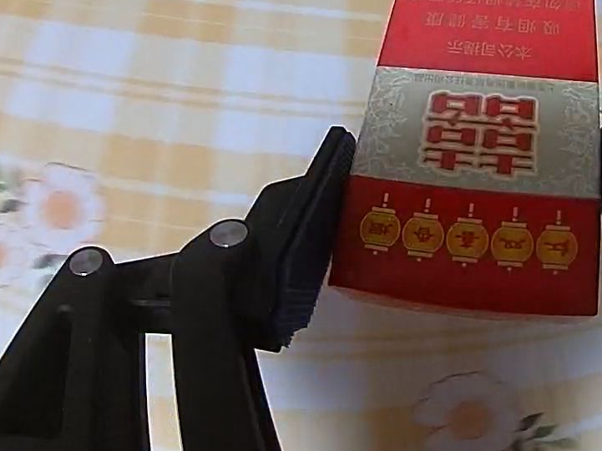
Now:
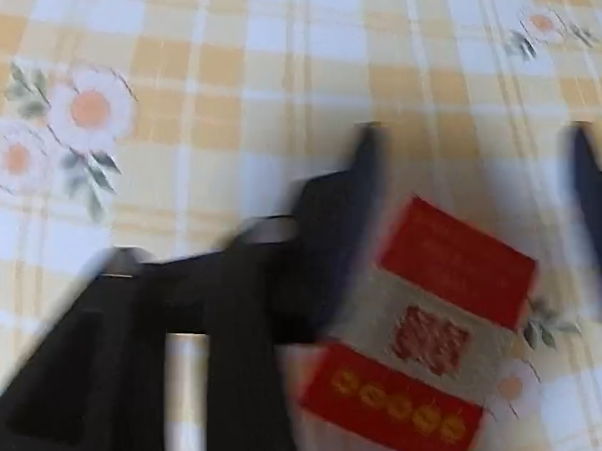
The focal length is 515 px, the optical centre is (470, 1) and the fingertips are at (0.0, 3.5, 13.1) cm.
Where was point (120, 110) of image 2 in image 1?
[93, 207]
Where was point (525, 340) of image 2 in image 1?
out of view
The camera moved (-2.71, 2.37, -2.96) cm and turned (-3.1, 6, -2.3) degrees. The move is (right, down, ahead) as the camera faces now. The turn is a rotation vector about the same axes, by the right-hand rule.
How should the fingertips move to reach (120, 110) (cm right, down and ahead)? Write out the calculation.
In image 1: (93, 207)
Lens distortion: too large to triangulate
Depth by eye ≈ 16.4 cm
Right of the camera ≈ -13.7 cm
Down from the camera ≈ 4.3 cm
From the fingertips = (right, down, depth) - fingertips = (-13.7, 4.3, 16.4) - (0.0, 3.5, 13.1) = (-13.7, 0.8, 3.3) cm
Would closing now pinch that exact spot? no
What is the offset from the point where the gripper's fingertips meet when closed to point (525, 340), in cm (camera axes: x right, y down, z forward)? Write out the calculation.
In image 1: out of view, so can't triangulate
Depth by eye ≈ 17.3 cm
Right of the camera ≈ 2.2 cm
Down from the camera ≈ 13.6 cm
From the fingertips = (right, down, depth) - fingertips = (2.2, 13.6, 17.3) - (0.0, 3.5, 13.1) = (2.2, 10.1, 4.2) cm
Would closing now pinch that exact spot? no
